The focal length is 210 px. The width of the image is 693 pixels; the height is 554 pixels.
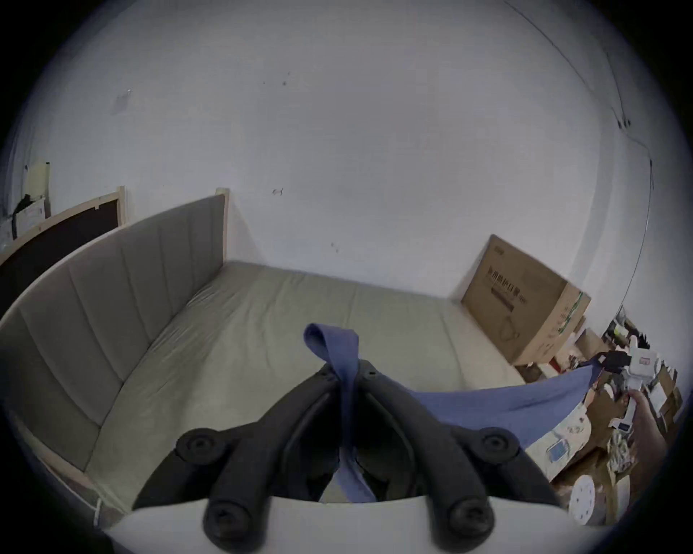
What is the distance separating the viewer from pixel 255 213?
0.93 metres

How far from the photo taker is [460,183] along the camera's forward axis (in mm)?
916

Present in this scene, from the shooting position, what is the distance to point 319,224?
982mm

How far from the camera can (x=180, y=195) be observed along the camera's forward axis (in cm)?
81.8

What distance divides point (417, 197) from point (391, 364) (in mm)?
790

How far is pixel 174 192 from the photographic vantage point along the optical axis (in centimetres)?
80.4

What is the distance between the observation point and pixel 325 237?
1.01 m

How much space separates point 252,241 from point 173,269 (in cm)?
49.6

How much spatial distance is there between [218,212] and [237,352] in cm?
64.8

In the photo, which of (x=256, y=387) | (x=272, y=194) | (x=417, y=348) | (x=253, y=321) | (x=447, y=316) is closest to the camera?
(x=256, y=387)

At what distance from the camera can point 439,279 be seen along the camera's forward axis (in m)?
1.18

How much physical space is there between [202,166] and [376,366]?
120.1 cm

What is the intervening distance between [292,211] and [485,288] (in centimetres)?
119.2

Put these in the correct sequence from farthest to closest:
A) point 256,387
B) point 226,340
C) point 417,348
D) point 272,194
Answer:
point 272,194 > point 417,348 > point 226,340 > point 256,387

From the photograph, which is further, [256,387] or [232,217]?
[232,217]

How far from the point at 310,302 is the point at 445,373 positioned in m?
0.61

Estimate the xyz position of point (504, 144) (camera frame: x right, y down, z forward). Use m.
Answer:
(0.915, -0.781, 0.789)

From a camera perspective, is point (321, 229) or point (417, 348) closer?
point (417, 348)

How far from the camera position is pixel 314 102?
70.2cm

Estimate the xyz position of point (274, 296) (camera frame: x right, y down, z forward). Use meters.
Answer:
(-0.307, 0.078, 0.838)

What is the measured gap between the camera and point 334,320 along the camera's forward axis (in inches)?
31.29

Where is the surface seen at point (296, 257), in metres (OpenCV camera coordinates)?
(-0.266, -0.107, 1.053)

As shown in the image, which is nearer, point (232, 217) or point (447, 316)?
point (232, 217)
